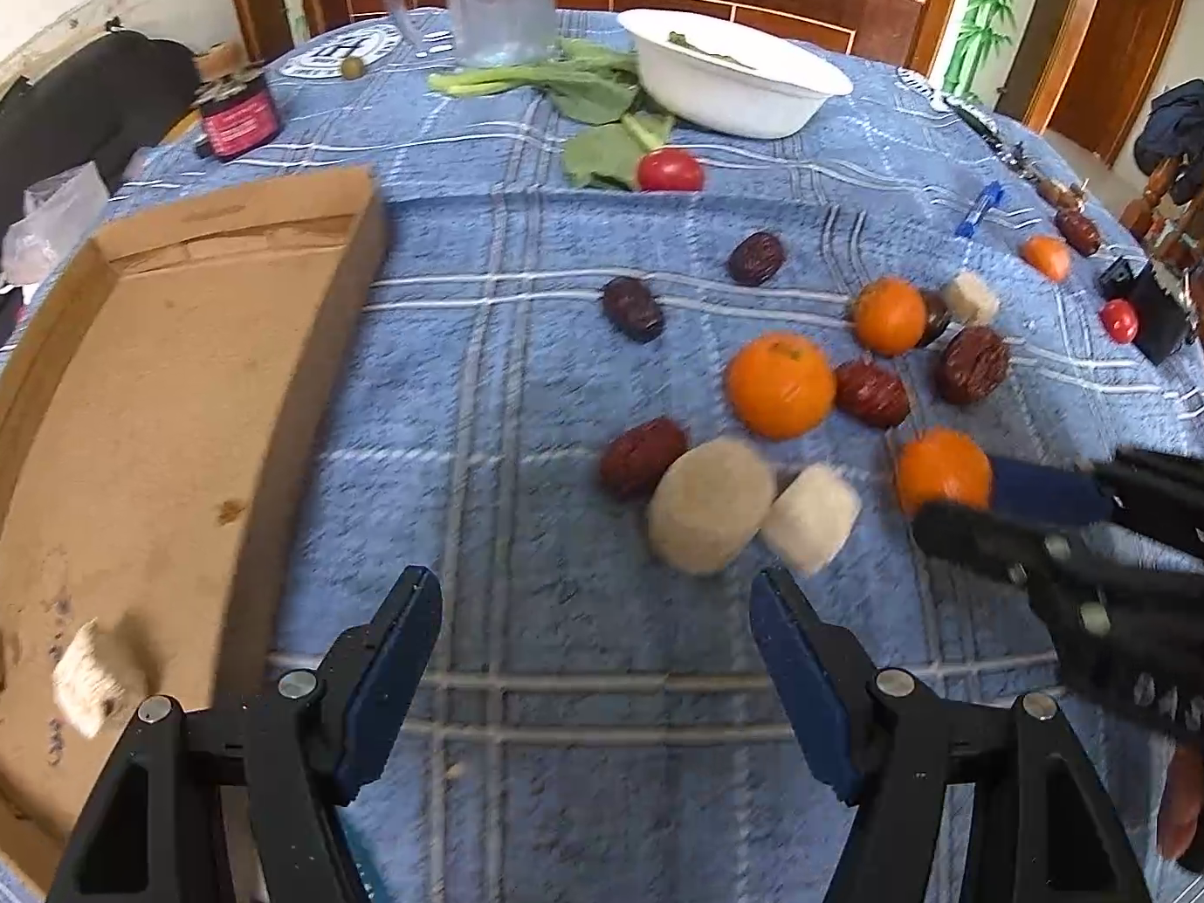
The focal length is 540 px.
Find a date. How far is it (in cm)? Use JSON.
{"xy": [641, 456], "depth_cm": 15.8}
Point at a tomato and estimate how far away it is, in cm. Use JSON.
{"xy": [667, 169], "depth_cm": 22.5}
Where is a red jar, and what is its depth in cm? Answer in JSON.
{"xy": [237, 121], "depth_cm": 26.2}
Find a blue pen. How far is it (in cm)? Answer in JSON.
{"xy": [980, 210], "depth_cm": 27.0}
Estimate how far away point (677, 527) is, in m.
0.138
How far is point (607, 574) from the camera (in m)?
0.150
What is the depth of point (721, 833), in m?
0.111
